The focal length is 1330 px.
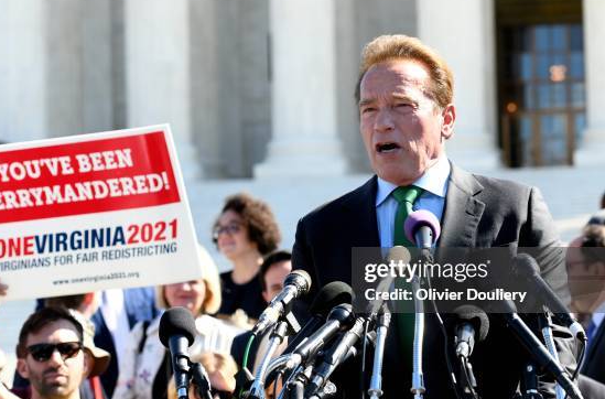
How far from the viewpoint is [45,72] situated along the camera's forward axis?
3536 cm

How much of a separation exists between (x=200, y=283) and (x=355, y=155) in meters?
27.6

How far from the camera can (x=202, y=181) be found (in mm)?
35449

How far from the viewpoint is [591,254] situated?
874cm

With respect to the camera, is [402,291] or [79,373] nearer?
[402,291]

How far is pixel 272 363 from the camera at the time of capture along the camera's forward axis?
455cm

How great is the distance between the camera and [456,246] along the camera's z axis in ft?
18.2

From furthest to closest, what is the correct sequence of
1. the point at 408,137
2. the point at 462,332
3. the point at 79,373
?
the point at 79,373 > the point at 408,137 > the point at 462,332

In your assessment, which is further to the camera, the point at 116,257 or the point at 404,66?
the point at 116,257

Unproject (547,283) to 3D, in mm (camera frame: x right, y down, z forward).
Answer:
(918, 316, 4995)

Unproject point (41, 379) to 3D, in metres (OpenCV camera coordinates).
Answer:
(-1.53, 1.06, 7.78)

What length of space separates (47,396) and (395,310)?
10.3 feet

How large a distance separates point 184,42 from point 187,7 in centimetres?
120

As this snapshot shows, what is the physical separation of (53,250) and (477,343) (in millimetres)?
4337

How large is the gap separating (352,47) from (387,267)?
31811mm

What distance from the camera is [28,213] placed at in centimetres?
905

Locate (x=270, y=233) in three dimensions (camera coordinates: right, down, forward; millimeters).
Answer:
(-295, 311, 12278)

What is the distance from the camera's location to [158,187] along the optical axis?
8.83 m

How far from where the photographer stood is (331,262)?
18.7 feet

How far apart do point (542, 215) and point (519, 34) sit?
39949mm

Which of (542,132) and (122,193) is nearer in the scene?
(122,193)

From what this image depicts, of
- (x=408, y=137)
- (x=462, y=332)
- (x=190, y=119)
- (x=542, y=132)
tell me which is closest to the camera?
(x=462, y=332)

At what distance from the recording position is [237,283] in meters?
12.5
